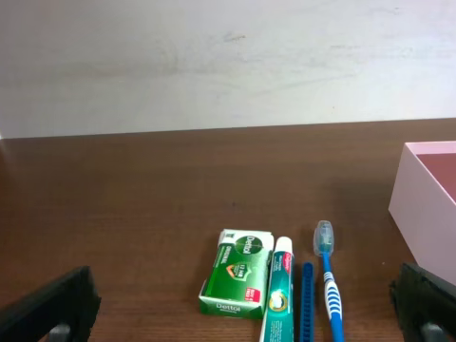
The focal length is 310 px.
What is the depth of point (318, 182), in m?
0.45
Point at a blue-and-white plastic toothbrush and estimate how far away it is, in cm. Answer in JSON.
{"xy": [324, 233], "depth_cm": 32.5}
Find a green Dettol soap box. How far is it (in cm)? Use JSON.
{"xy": [235, 286], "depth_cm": 26.7}
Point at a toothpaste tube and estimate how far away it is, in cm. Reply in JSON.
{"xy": [277, 324], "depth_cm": 24.9}
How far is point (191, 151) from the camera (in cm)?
55.7
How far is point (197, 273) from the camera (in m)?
0.32
